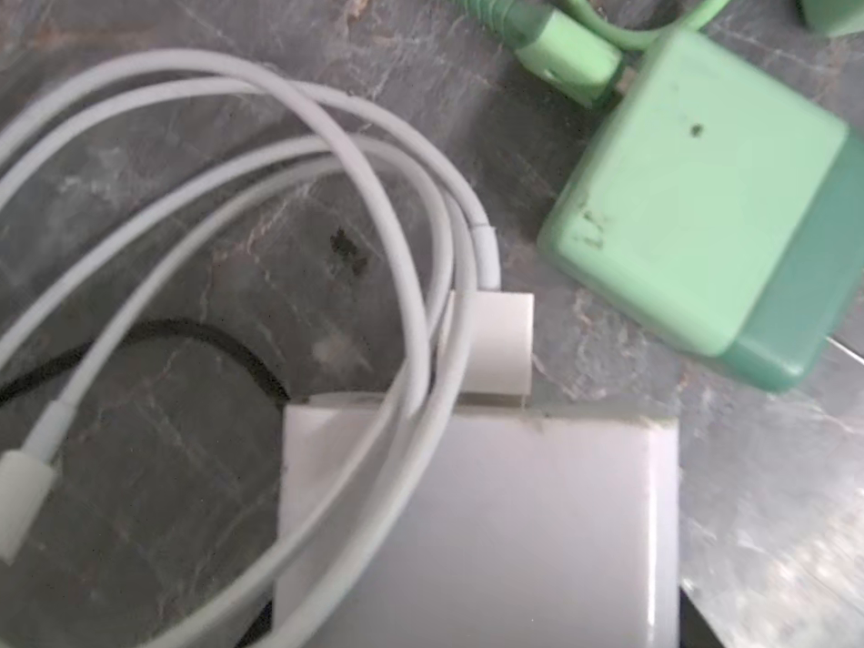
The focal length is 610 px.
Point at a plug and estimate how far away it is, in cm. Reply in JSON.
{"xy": [727, 208], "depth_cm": 9.0}
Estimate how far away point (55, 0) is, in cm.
10.9
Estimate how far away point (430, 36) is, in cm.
11.3
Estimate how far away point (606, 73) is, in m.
0.093
